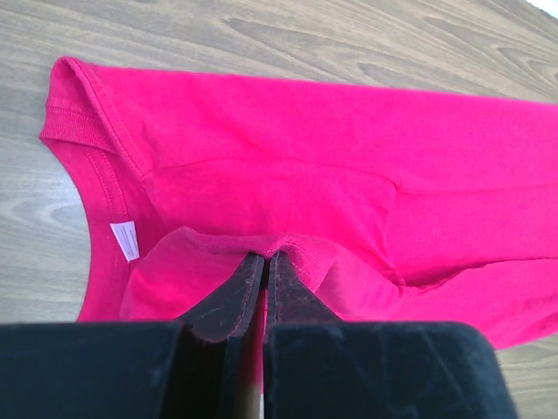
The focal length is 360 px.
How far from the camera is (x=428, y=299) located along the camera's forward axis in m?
0.330

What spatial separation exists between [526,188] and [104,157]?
411mm

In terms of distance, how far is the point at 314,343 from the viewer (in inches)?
1.28

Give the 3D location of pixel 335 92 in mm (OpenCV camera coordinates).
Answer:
(47, -98, 302)

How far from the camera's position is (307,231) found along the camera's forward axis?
0.960 ft

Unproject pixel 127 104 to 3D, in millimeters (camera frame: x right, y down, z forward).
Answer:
(-100, -69, 236)

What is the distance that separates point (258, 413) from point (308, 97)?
24.3 centimetres

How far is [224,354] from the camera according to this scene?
5.3 cm

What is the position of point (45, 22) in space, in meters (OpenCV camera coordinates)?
(-0.155, -0.124, 0.239)

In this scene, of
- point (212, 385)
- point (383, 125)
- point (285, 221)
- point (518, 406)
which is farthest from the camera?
point (518, 406)

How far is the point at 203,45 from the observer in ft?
0.897

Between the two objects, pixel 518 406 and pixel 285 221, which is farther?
pixel 518 406

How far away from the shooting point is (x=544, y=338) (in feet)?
1.296

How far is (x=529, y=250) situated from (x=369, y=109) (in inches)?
9.60

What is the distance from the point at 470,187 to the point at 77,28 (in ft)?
1.181

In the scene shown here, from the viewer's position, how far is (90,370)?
3.1 cm

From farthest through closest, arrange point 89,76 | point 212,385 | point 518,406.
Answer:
point 518,406 → point 89,76 → point 212,385

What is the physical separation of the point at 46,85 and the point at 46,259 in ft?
0.381

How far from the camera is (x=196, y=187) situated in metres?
0.259

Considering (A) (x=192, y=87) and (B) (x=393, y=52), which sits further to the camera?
(B) (x=393, y=52)

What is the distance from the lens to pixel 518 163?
37.3 centimetres

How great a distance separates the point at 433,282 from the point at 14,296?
0.339m

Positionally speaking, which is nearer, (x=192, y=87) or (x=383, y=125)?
(x=192, y=87)
